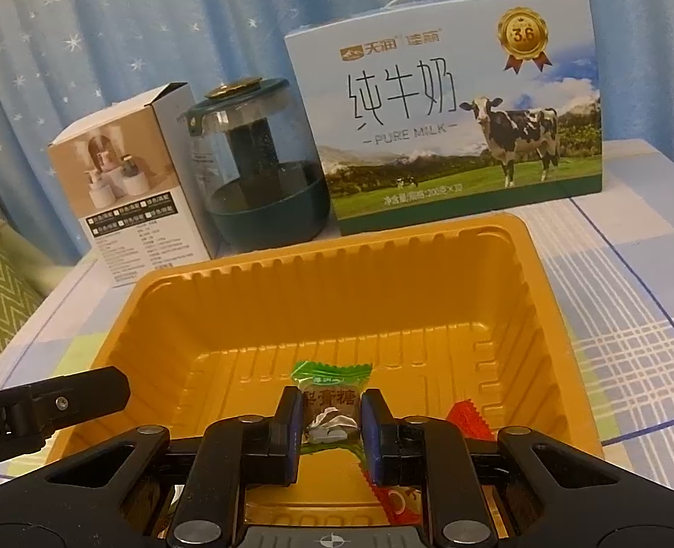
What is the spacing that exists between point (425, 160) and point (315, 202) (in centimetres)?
11.3

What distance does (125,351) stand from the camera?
0.281m

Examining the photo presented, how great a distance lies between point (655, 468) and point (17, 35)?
132.4 cm

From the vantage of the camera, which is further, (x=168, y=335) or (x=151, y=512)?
(x=168, y=335)

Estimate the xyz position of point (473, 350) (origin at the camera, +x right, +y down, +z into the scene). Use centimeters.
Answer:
(8.8, 4.9, 28.2)

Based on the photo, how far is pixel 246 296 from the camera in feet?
1.033

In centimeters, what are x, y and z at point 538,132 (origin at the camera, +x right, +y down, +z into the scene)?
(18.7, -13.2, 38.3)

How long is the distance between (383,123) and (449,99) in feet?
0.206

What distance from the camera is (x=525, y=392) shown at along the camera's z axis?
0.213 m

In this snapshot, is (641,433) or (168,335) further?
(168,335)

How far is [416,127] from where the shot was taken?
0.391 m

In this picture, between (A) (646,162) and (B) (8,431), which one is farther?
(A) (646,162)

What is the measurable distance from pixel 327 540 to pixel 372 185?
38.9cm

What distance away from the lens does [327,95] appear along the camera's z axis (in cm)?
38.0

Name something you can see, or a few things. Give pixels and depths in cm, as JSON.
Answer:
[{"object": "red-wrapped snack", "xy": [467, 413], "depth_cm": 21.6}, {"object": "orange plastic tray", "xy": [333, 258], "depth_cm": 29.2}, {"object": "white humidifier box", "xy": [137, 197], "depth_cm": 43.8}, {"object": "dark green humidifier", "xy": [259, 172], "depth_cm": 43.3}, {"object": "blue milk carton box", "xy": [454, 123], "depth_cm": 38.6}]

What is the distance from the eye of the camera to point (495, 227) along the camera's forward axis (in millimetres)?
266

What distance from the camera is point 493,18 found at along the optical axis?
1.089 feet

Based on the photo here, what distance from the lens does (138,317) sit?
0.993 feet
